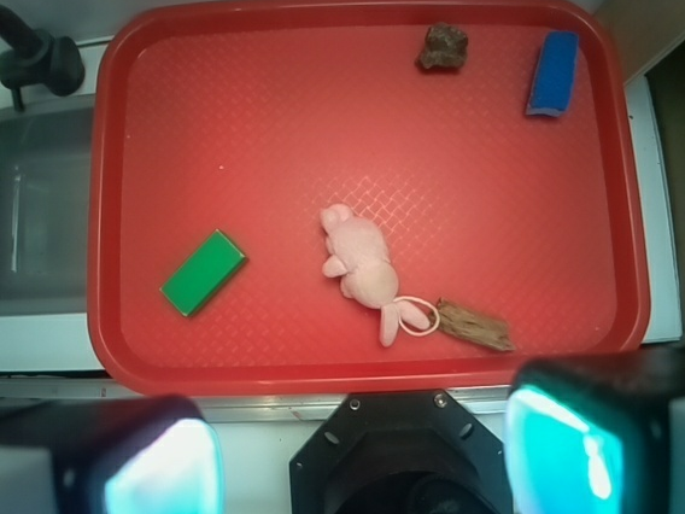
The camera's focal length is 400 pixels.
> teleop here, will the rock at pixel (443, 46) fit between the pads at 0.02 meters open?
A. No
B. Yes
A
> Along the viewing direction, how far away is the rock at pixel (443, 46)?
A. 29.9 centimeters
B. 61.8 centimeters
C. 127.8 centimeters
A
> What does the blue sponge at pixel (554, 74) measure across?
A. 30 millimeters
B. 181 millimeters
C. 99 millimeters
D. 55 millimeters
A
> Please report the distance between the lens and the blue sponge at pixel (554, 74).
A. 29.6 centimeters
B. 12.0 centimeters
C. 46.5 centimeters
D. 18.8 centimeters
A
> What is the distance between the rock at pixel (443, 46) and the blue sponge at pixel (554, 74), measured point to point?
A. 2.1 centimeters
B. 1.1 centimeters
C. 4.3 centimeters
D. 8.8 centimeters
D
